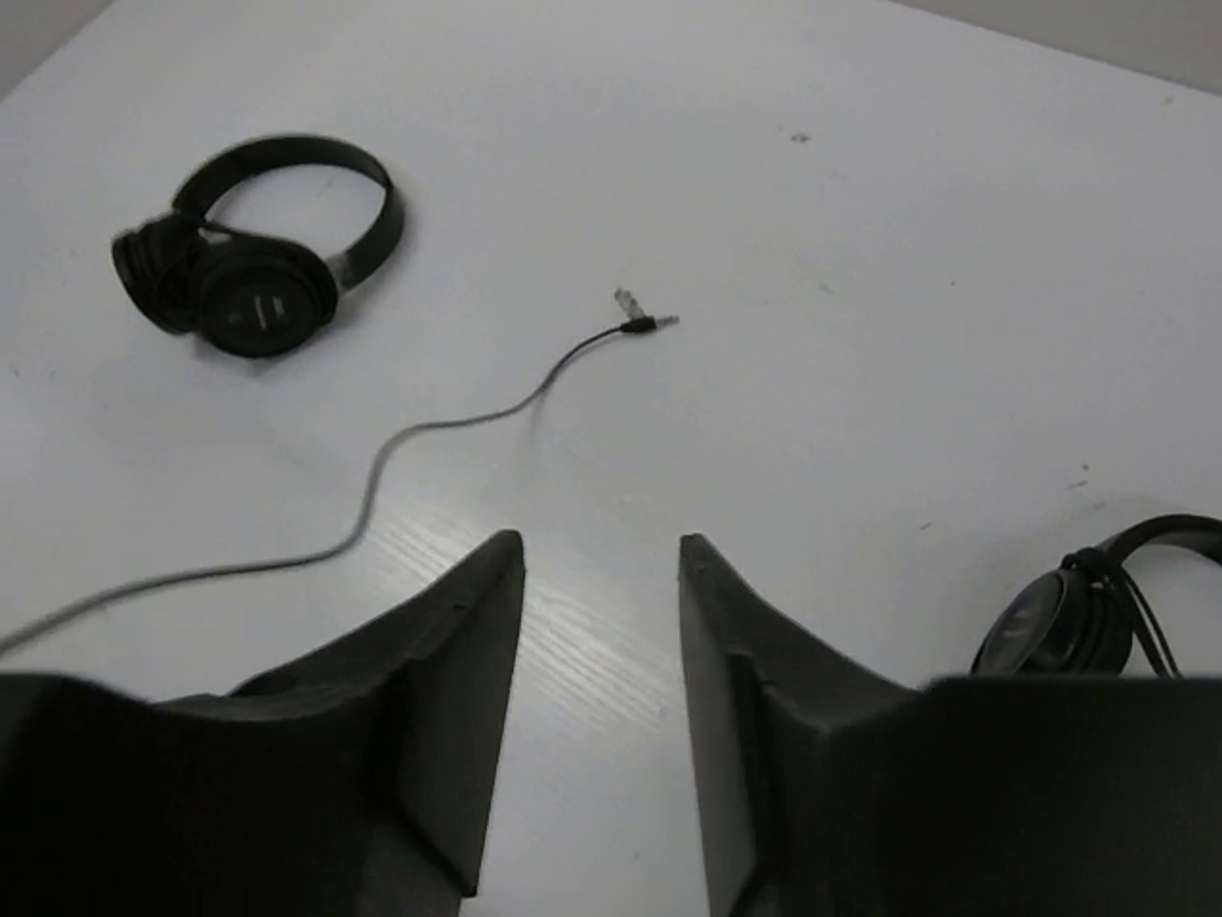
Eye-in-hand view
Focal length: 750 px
[request] Before the grasp: does the headphones at <249, 291> fit within a 300 millimetres grip aperture? Reply YES or NO.
[reply] YES
[request] The headphones at <249, 291> is how far from the camera? A rough figure will do. Spell it out.
[reply] Four hundred fourteen millimetres
